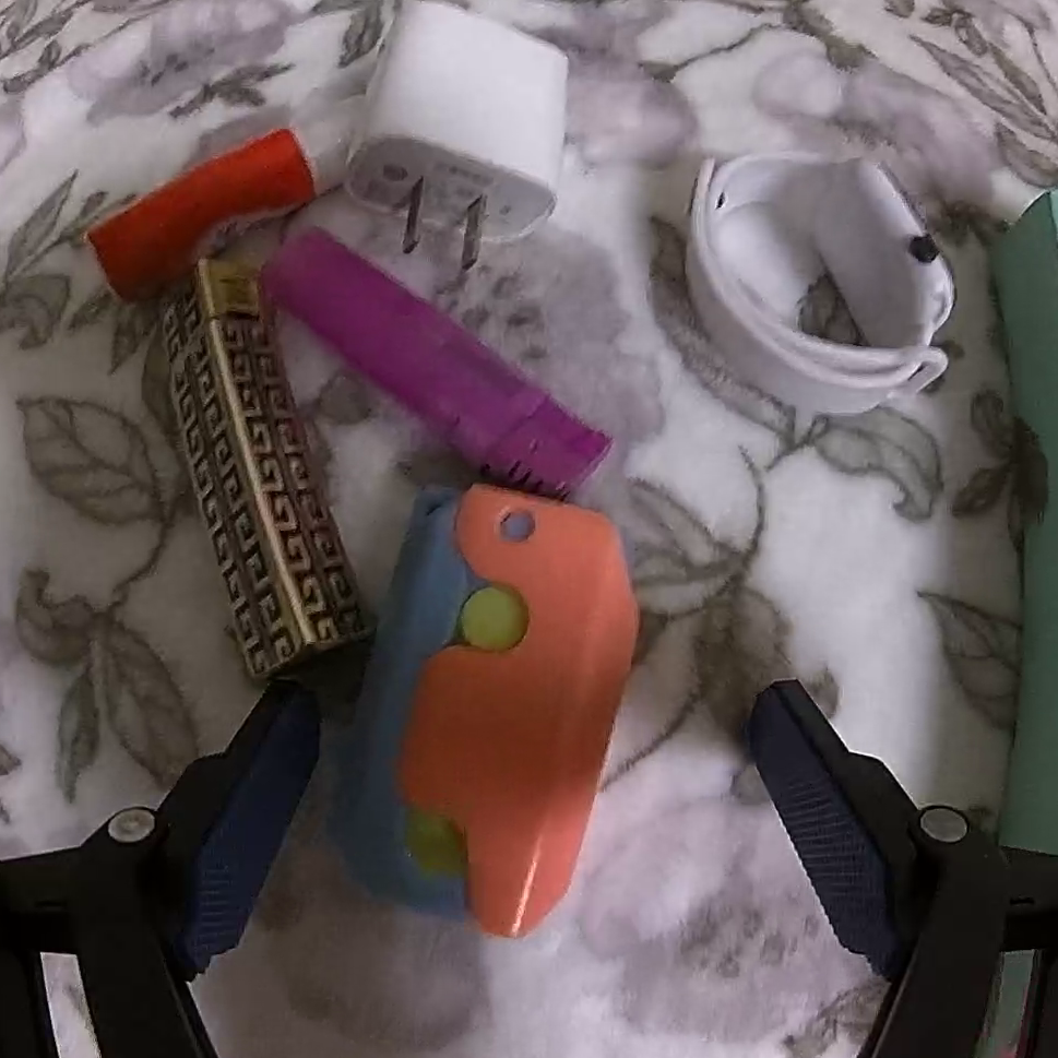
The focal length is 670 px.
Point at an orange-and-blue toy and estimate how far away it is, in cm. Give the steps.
Position in the image: (507, 637)
Edge pixels: (367, 671), (608, 741)
Span in the image = sqrt((608 - 367)^2 + (741 - 671)^2) = 251 px
True span: about 3.9 cm
Depth = focal length * true span / span in the image = 670 * 3.9 / 251 = 10.4 cm
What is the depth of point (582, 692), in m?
0.098
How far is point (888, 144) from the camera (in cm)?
14.4
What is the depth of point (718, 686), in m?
0.116
